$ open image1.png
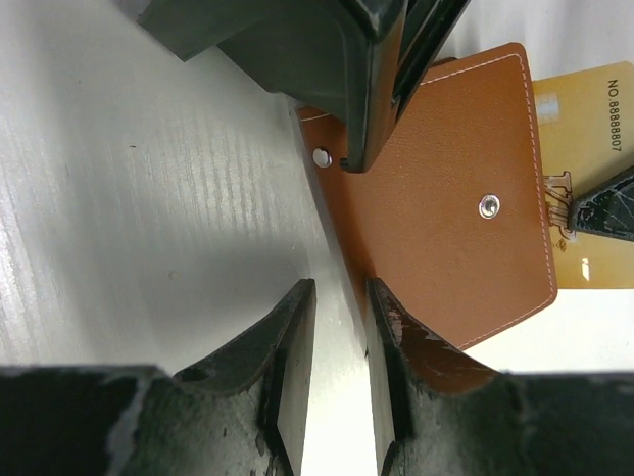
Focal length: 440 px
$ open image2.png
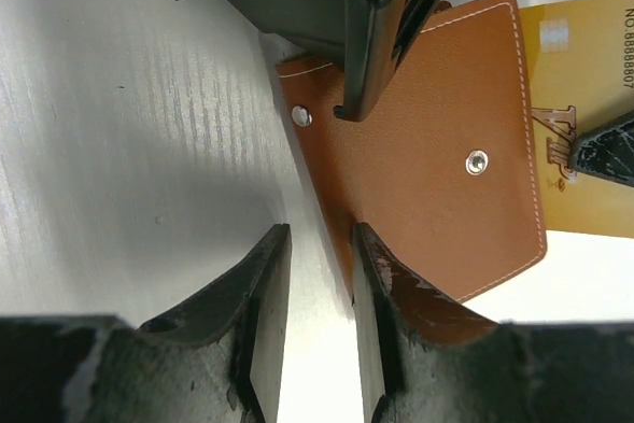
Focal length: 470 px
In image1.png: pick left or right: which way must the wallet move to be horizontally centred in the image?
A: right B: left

B

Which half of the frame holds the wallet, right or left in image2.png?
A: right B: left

A

